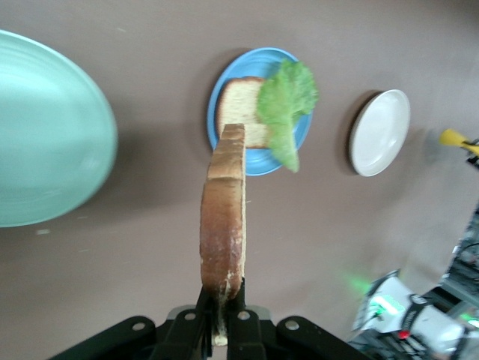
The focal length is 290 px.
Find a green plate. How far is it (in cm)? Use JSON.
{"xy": [58, 136], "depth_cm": 32.9}
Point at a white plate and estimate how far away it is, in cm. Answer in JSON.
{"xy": [382, 125], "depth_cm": 67.3}
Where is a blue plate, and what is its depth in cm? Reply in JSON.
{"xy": [262, 61], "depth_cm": 43.6}
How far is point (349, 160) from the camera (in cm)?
66.4
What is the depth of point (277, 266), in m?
0.663
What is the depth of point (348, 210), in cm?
74.2
